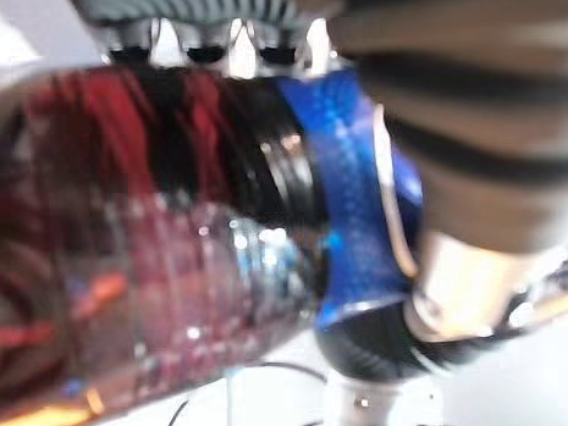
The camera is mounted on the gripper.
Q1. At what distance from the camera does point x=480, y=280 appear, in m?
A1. Depth: 0.084 m.

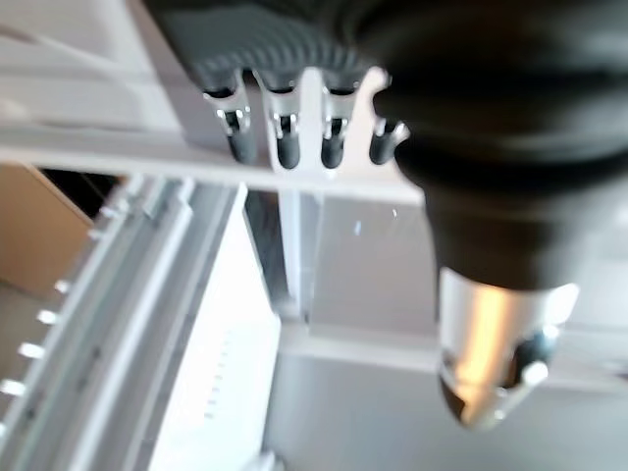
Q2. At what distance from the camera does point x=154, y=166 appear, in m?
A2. Depth: 0.216 m.

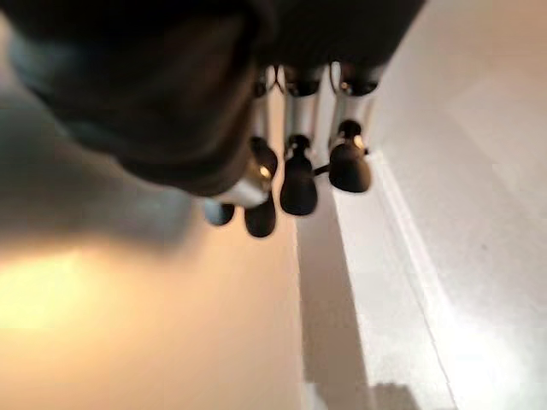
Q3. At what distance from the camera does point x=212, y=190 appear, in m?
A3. Depth: 0.084 m.

